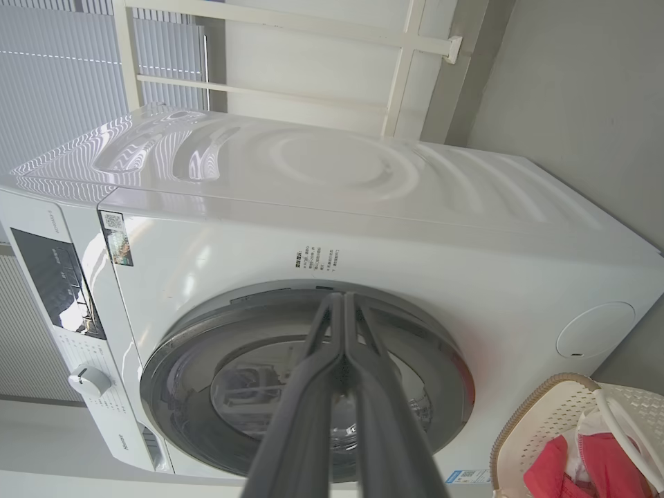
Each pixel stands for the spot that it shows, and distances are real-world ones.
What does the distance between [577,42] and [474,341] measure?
2.163 ft

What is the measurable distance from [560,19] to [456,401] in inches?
33.03

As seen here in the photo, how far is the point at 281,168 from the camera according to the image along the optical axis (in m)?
0.513

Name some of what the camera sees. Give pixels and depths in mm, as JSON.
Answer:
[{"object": "door", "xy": [444, 359], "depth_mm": 433}]

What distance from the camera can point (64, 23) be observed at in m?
1.133

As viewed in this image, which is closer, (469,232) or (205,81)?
(469,232)

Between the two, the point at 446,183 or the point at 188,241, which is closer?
the point at 188,241

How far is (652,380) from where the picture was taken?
443 millimetres

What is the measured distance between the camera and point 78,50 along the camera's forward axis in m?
1.170

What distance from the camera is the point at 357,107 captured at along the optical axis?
1.276 m

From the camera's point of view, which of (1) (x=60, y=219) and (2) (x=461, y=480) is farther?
(2) (x=461, y=480)

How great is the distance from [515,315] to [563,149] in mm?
450

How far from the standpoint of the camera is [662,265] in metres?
0.409

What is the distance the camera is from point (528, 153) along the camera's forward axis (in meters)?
0.810

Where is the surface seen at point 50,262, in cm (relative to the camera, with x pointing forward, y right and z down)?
(39.5, -33.3, 1.6)

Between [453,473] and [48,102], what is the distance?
1714mm

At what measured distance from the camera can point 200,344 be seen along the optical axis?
415mm

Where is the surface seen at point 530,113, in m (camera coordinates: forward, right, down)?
(0.826, 0.472, -0.322)
